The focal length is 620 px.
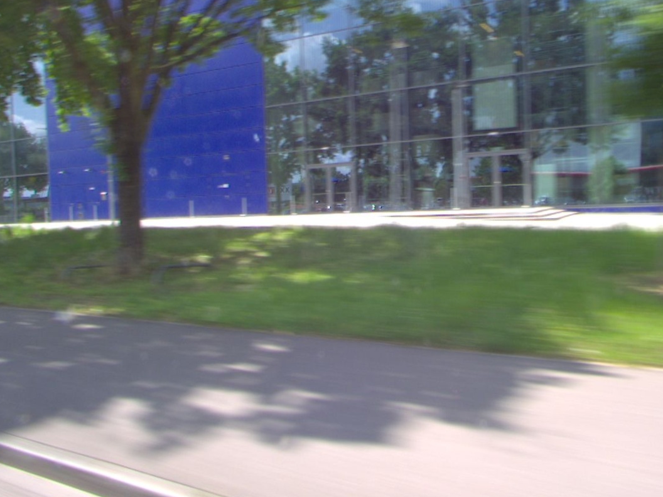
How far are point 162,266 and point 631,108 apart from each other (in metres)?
8.39

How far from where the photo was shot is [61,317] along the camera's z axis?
8571 millimetres

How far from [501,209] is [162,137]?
63.3 feet

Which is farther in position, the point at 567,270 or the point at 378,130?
the point at 378,130

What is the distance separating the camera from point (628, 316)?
577 centimetres

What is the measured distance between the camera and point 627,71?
727 cm

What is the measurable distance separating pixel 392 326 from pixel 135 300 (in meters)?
4.41

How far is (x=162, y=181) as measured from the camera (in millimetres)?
34516

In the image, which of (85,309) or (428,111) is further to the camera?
(428,111)

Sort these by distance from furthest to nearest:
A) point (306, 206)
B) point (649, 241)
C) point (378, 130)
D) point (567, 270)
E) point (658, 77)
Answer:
1. point (378, 130)
2. point (306, 206)
3. point (649, 241)
4. point (567, 270)
5. point (658, 77)

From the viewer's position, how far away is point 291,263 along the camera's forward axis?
11794mm

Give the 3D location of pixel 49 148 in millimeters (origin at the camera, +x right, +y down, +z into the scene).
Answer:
(-17389, -6022, 39383)

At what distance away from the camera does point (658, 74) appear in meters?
7.00

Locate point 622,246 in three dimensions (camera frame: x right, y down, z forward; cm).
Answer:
(491, -2, 1007)

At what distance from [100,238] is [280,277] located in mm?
9382

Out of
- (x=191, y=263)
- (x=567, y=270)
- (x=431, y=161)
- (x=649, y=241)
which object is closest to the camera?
(x=567, y=270)

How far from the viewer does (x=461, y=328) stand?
20.5 feet

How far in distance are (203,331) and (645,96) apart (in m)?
6.09

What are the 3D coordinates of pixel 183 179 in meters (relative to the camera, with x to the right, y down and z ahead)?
(-7.88, -3.58, 33.67)

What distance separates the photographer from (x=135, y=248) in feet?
40.8

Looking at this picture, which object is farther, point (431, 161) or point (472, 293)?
point (431, 161)

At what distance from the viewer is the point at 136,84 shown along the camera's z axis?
1219cm

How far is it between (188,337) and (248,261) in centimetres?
605
